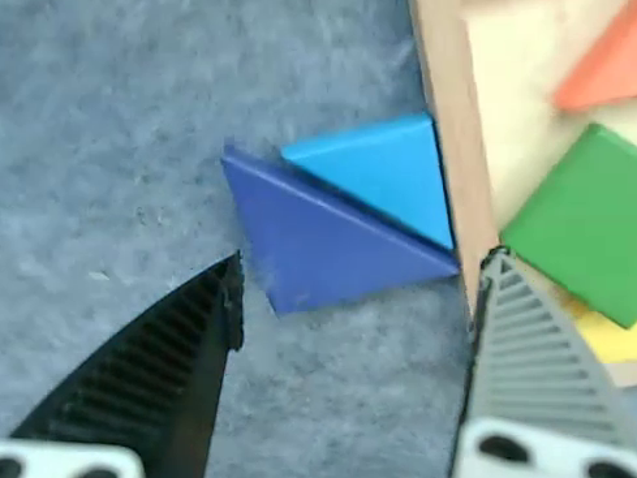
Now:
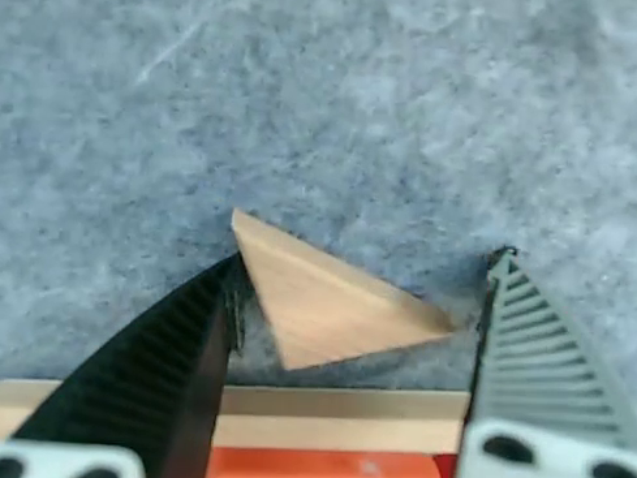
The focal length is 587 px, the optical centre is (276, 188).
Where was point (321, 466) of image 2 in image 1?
out of view
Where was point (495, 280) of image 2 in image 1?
on the gripper
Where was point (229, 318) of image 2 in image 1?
on the gripper
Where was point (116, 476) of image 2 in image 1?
on the gripper
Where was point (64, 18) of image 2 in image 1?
out of view
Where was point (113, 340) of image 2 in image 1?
on the gripper
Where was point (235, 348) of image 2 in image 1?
on the gripper
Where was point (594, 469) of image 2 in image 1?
on the gripper
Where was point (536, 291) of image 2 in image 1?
on the gripper
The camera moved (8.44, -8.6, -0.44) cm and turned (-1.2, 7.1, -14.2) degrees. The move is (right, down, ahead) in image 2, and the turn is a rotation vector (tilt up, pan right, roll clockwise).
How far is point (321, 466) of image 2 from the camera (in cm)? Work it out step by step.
In image 1: out of view, so can't triangulate
Depth by eye ≈ 12.6 cm
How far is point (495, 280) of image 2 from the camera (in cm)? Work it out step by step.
In image 1: it moves with the camera, so can't triangulate
Depth by eye ≈ 11.0 cm
